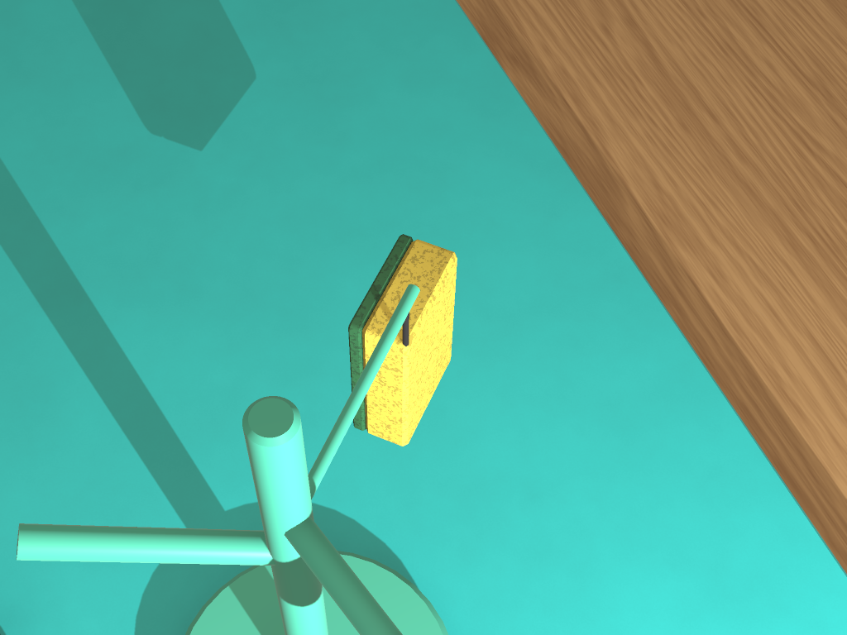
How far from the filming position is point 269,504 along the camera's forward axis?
427 millimetres

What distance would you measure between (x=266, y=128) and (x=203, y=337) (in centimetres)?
15.9

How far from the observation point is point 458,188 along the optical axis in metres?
0.783

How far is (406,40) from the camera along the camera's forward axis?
0.853 m

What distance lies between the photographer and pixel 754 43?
172.6cm

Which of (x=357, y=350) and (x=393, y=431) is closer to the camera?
(x=357, y=350)

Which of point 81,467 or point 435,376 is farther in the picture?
point 81,467

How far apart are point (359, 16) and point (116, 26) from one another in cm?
16.2

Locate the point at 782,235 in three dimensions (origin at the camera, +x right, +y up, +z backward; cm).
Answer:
(43.0, 9.8, -154.2)

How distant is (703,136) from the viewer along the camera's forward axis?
1630mm

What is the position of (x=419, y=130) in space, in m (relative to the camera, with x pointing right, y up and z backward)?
(-0.002, 0.117, -0.809)

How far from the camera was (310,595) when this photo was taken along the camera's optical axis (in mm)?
494

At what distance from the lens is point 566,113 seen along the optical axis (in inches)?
64.90

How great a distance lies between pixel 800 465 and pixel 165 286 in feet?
2.794

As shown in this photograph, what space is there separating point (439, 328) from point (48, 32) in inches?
16.63

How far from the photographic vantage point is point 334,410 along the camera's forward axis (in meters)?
0.694

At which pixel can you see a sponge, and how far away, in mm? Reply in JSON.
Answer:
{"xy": [427, 341], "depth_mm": 562}

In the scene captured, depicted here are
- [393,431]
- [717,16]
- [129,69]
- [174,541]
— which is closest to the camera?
[174,541]
